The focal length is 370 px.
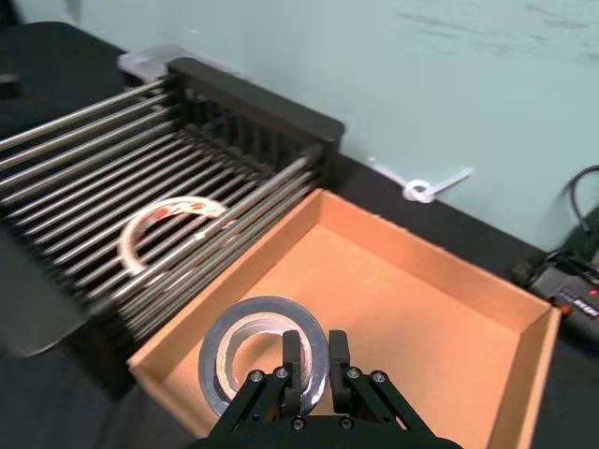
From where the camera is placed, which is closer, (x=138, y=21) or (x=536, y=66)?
(x=536, y=66)

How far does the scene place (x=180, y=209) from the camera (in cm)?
32.9

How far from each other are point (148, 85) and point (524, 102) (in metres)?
0.343

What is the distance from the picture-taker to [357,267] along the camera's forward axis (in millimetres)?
315

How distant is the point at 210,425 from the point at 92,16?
0.730m

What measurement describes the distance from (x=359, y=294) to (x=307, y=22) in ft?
0.907

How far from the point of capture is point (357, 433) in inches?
4.55

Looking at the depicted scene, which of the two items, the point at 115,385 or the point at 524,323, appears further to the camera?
the point at 524,323

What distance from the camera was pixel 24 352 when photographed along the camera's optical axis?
0.163m

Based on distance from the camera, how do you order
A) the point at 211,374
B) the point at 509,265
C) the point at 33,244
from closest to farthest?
1. the point at 211,374
2. the point at 33,244
3. the point at 509,265

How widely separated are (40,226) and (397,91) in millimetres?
343

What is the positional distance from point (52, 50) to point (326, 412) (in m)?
0.715

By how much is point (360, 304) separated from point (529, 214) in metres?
0.178

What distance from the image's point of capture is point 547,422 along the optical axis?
0.769 feet

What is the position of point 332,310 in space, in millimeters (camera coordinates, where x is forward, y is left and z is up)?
(284, -24, -62)

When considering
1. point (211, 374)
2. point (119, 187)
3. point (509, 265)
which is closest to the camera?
point (211, 374)

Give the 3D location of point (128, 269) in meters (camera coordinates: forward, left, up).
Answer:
(0.273, 0.129, -0.030)

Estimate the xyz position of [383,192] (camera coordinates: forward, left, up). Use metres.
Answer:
(0.388, -0.085, 0.040)

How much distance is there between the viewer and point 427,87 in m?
0.327

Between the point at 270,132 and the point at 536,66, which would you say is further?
the point at 270,132

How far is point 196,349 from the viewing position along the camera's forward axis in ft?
0.842

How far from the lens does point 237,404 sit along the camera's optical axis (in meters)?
0.142

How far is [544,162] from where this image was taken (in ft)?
0.972
